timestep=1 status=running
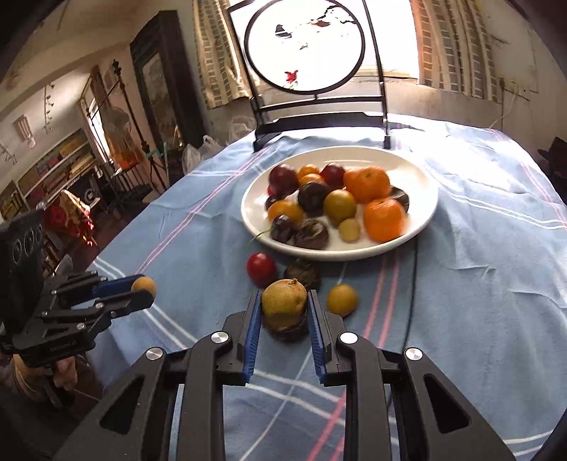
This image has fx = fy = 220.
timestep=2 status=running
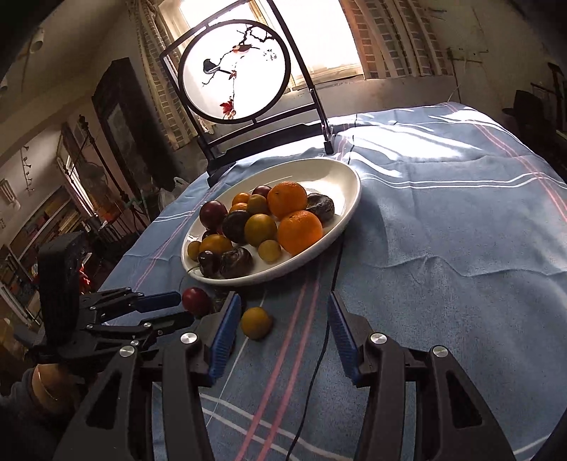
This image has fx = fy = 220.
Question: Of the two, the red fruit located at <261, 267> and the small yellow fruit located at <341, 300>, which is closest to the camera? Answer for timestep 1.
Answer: The small yellow fruit.

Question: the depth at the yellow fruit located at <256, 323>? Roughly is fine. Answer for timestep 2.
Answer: 7 inches.

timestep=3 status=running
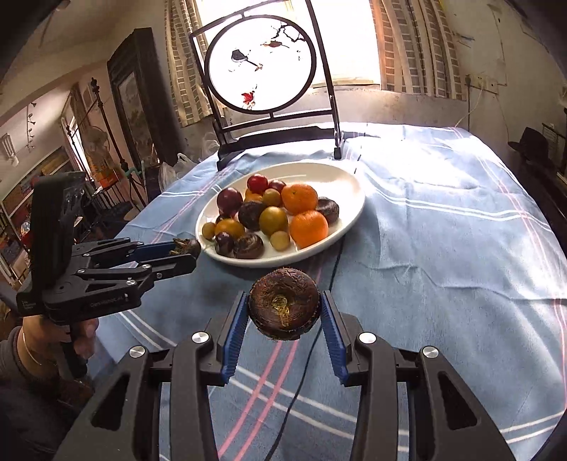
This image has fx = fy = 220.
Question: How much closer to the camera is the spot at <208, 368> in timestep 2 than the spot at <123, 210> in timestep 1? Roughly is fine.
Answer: 101 inches.

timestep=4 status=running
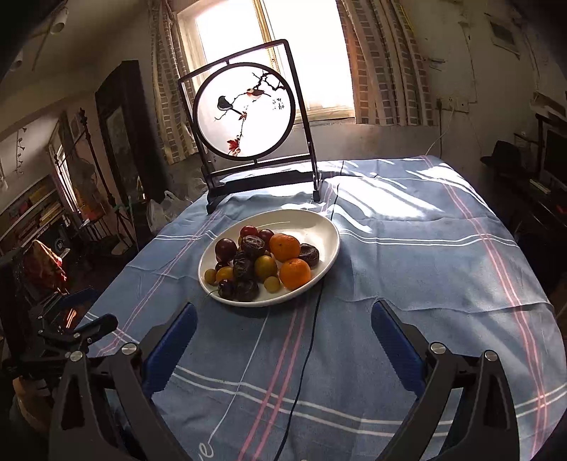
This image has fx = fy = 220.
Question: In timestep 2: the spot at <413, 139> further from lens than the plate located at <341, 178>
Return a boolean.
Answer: True

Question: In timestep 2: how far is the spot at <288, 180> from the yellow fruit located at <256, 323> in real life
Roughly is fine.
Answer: 10 inches.

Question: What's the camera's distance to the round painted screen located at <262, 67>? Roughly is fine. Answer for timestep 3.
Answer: 17 inches.

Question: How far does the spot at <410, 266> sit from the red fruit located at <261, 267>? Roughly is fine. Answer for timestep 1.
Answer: 6 inches.

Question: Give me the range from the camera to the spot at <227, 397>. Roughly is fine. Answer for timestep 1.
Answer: 5 inches.

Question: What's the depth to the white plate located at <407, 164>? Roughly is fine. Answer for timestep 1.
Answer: 11 inches.

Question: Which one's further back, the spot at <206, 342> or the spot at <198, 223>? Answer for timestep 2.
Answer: The spot at <198, 223>.

